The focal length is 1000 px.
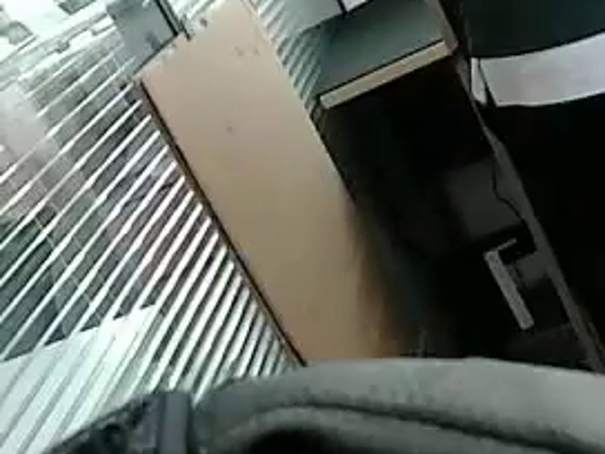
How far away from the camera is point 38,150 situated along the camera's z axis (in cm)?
124.1

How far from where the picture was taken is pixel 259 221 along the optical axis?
62.03 inches

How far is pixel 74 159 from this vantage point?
4.265 ft

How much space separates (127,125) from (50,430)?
0.522 metres

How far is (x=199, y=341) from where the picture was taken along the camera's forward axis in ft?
4.628

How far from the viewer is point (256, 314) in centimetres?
158.4

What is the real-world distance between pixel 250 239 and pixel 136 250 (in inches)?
9.23

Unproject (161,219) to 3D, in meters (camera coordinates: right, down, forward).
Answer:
(-0.203, -0.011, 1.434)

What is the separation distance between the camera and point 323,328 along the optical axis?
1.656 metres

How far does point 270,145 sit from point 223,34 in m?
0.201

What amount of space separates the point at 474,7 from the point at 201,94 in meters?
0.708

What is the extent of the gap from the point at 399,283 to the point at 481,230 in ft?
0.939

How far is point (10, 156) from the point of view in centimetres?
118.3

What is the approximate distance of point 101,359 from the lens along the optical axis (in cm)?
119.8

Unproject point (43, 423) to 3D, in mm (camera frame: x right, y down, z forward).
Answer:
(-280, 213, 1070)

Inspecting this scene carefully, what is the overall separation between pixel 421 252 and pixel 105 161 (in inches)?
40.44

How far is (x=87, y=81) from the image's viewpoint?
139.3cm

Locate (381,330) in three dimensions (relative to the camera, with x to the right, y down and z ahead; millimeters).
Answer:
(147, 193, 1876)
